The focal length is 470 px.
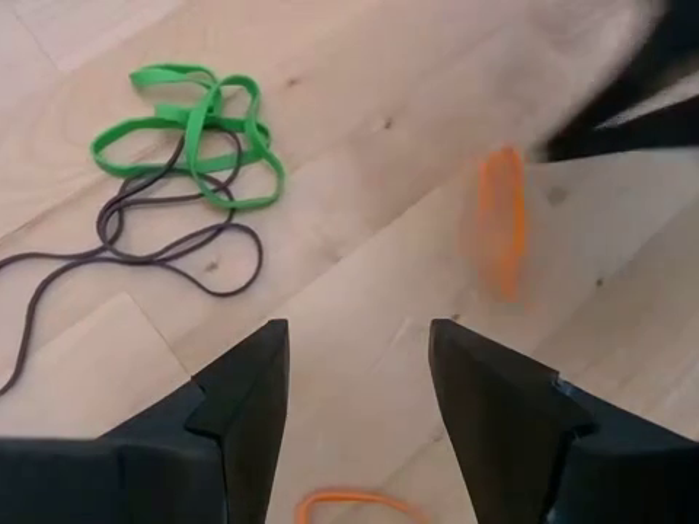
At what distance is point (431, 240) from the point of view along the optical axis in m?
0.24

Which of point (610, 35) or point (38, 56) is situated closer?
point (38, 56)

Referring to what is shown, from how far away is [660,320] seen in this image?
26.2cm

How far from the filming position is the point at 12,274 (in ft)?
0.61

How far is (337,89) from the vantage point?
236mm

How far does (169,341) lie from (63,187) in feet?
0.27

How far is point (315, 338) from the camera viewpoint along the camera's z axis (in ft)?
0.70

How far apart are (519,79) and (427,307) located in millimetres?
137

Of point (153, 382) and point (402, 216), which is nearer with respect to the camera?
point (153, 382)

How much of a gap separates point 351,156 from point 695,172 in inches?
8.04

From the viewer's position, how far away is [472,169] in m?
0.25

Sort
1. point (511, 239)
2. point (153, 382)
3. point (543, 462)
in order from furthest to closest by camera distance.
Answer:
point (511, 239)
point (153, 382)
point (543, 462)

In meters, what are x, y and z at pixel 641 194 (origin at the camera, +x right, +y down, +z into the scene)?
(0.161, -0.037, 0.271)

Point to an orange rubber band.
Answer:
[501,219]

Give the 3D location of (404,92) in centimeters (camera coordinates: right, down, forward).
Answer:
(2.7, -8.7, 24.4)

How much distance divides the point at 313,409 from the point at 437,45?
0.20 m

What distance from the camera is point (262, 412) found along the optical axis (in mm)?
77

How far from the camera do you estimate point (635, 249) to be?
265 mm
